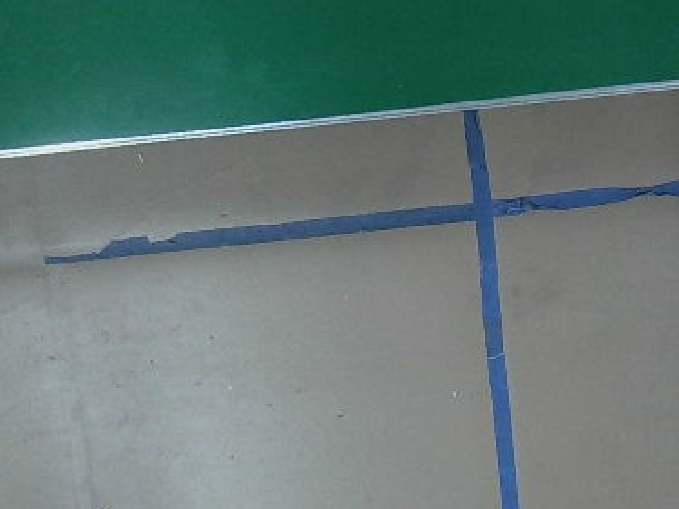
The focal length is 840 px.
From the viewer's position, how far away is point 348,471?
19.13 inches

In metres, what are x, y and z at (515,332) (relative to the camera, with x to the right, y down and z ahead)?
(0.101, 0.045, 0.474)

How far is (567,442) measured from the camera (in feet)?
1.555

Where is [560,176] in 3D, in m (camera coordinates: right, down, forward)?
(0.125, -0.044, 0.468)

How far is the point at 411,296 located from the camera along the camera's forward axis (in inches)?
18.83

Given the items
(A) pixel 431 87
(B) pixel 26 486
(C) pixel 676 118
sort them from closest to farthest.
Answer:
(A) pixel 431 87, (C) pixel 676 118, (B) pixel 26 486

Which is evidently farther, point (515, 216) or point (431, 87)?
point (515, 216)

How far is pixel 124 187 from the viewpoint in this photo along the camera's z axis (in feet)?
1.606

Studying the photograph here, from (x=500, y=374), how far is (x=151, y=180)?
0.227 metres

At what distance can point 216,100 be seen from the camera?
1.311 ft

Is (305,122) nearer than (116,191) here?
Yes

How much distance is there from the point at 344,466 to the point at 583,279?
0.176m

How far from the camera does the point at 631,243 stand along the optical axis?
0.466 meters

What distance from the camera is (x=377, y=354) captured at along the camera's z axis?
1.580 feet

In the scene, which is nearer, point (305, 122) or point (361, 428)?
point (305, 122)

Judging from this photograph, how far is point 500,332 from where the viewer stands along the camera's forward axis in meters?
0.475

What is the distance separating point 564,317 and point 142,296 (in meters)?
0.242

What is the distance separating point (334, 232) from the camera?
0.481 meters

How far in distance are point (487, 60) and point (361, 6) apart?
2.49 inches

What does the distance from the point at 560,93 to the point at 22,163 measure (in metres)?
0.300

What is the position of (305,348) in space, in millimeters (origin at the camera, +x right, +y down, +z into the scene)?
(-20, 54, 485)

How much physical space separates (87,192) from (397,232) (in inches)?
6.91

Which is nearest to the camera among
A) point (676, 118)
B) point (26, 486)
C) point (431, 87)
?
point (431, 87)
